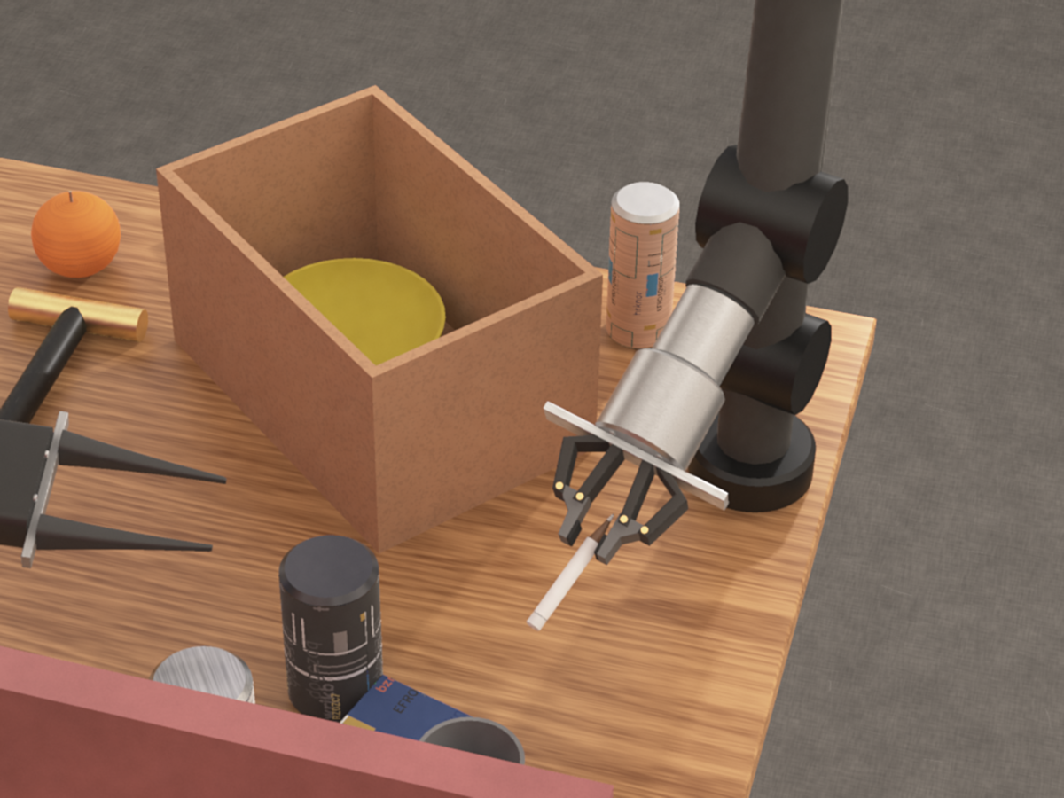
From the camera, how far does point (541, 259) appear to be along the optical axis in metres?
1.791

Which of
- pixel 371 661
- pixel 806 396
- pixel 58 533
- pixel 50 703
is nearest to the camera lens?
pixel 50 703

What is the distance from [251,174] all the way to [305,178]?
0.054 metres

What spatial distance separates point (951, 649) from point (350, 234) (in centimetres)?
128.4

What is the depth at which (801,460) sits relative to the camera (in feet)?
5.892

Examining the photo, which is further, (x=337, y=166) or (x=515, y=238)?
(x=337, y=166)

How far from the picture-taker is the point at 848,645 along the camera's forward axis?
298.8 centimetres

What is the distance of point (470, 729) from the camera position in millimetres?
1540

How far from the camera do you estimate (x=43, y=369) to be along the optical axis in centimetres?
187.9

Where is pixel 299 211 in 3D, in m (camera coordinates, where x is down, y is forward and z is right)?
(-0.151, 1.938, -0.188)

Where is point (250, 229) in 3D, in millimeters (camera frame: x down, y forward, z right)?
(-135, 1916, -224)

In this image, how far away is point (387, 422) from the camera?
1.689 meters

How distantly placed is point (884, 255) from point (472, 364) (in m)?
1.974

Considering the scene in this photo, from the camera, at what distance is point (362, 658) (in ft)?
5.263

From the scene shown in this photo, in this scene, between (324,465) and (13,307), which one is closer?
(324,465)

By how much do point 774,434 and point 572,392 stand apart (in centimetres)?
15.4

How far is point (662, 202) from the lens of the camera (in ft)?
6.139
